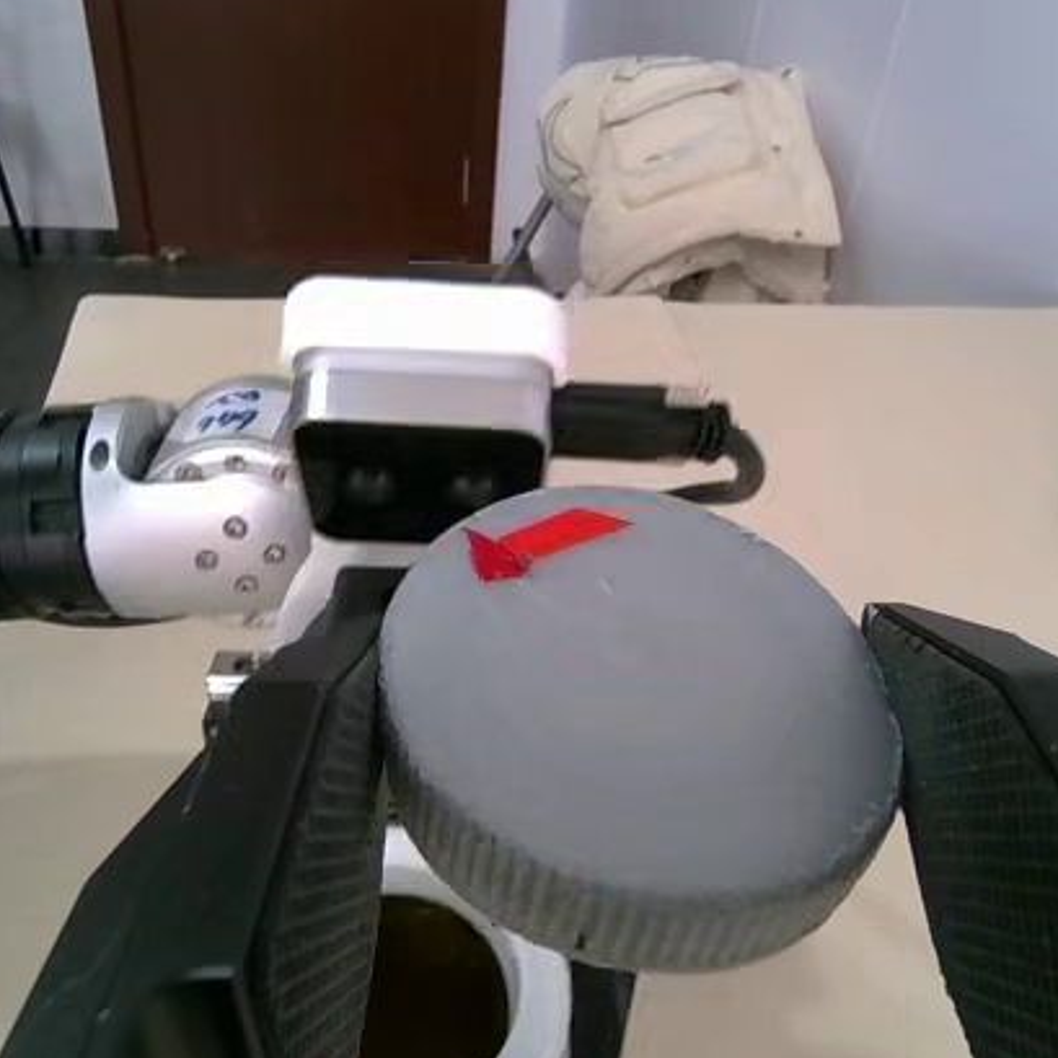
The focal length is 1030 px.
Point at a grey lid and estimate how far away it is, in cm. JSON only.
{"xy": [645, 754], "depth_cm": 8.9}
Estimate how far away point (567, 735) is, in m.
0.089
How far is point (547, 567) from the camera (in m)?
0.106
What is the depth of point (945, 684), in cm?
8.7
